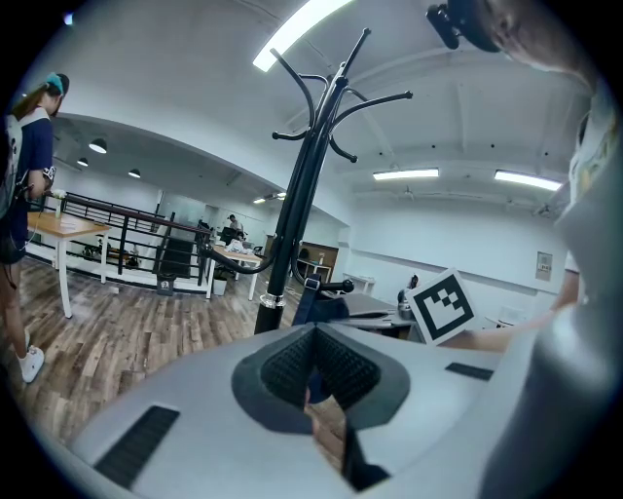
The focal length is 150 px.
> How far away from the viewer does the blue cloth located at (x=313, y=307) sit? No need to be exact.
229 millimeters
> I want to know how far the surface at (x=374, y=240) is from the camera. No need to be exact.
3664 millimeters
> Compute the depth of the surface at (x=307, y=292) in camera coordinates. No need to be exact.
234 millimeters
> Okay, the surface at (x=304, y=342) versus the surface at (x=180, y=242): which one's closer to the camera?
the surface at (x=304, y=342)
